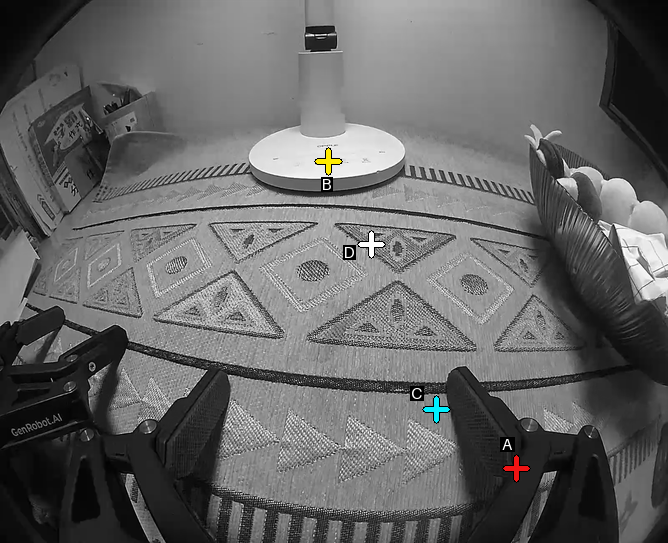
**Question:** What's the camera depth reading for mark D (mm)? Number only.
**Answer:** 166

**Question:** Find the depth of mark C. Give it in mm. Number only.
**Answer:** 104

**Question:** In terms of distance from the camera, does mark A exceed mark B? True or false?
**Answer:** false

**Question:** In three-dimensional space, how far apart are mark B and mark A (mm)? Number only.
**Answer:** 236

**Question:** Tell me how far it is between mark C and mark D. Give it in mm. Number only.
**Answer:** 109

